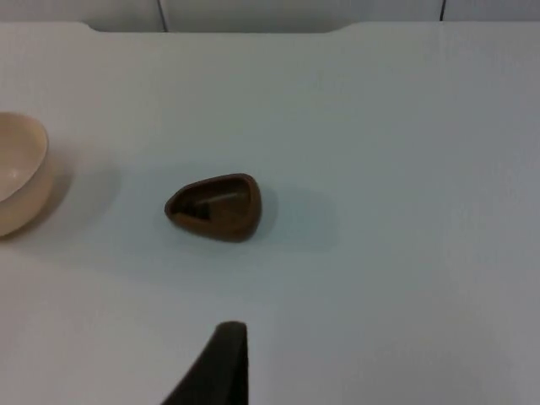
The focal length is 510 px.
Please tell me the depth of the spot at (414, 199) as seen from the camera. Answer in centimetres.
Roughly 50.9 cm
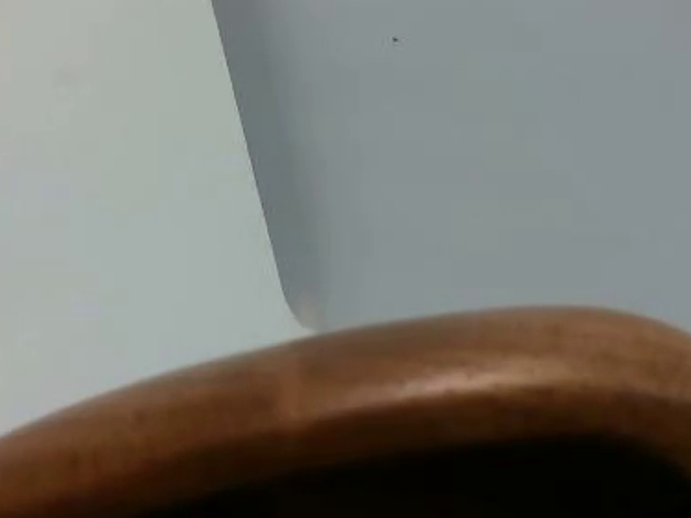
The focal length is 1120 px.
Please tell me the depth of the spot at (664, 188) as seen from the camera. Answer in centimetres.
Roughly 49.2 cm
